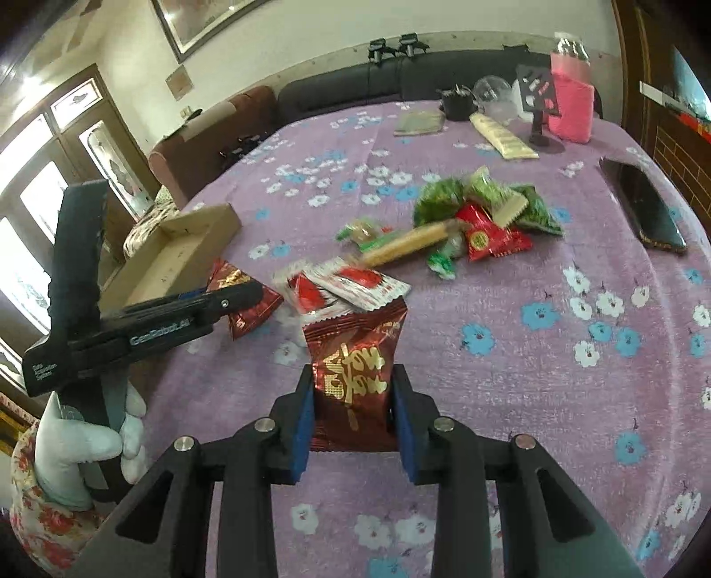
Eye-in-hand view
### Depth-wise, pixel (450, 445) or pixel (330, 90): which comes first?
pixel (450, 445)

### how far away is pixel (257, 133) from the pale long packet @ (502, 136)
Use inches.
63.6

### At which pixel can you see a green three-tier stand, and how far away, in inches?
Not visible.

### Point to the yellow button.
No yellow button visible.

